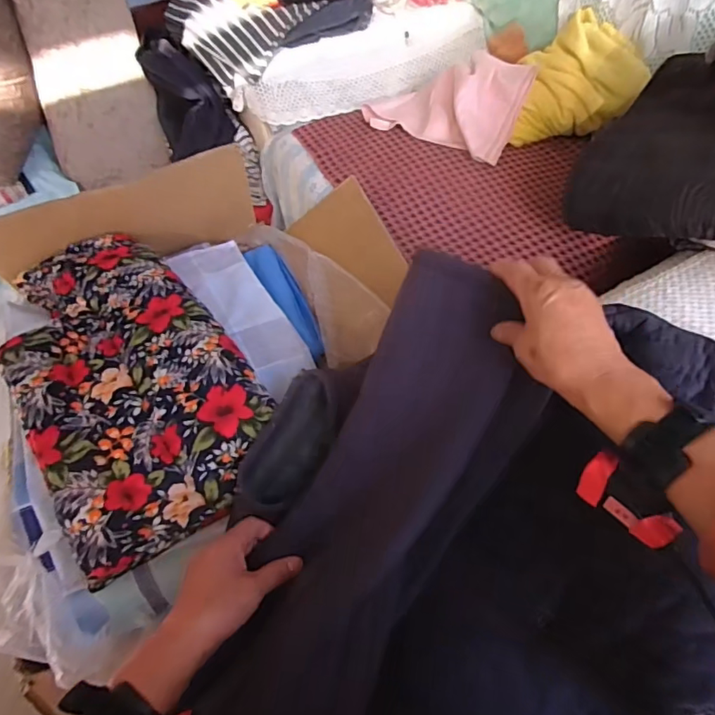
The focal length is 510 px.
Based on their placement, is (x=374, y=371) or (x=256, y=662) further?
(x=374, y=371)

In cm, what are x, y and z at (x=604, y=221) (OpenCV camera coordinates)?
(31.3, -17.1, 63.6)

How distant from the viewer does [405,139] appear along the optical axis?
0.907 meters

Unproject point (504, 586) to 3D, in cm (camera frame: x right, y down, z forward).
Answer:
(12.4, 19.3, 42.2)

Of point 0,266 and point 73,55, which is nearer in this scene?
point 0,266

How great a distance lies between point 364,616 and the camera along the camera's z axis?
389 millimetres

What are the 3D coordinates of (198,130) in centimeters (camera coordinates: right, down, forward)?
(-31.3, -44.9, 103.7)

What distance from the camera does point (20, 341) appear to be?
561mm

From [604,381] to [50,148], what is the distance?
116.8cm

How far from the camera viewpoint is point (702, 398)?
391mm

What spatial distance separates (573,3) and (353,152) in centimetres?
46.5

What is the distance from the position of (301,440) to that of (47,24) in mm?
898

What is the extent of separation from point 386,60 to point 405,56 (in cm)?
4.0

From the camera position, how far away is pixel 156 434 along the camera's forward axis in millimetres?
517

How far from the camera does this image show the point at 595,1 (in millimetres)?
853

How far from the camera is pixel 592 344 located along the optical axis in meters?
0.357

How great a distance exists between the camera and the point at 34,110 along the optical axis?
3.304ft

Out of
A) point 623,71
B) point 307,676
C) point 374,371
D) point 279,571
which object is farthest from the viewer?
point 623,71

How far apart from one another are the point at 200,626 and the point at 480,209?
0.666m

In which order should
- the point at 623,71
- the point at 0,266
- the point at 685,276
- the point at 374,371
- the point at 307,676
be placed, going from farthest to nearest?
the point at 623,71 → the point at 0,266 → the point at 685,276 → the point at 374,371 → the point at 307,676

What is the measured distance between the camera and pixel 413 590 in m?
0.431

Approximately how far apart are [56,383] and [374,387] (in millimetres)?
326

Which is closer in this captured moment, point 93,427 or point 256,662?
point 256,662
